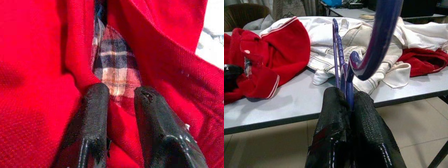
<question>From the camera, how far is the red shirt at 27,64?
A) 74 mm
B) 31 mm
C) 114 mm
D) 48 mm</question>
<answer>A) 74 mm</answer>
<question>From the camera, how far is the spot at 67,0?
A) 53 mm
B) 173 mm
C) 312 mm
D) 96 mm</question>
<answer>D) 96 mm</answer>
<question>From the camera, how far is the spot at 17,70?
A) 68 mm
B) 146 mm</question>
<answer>A) 68 mm</answer>
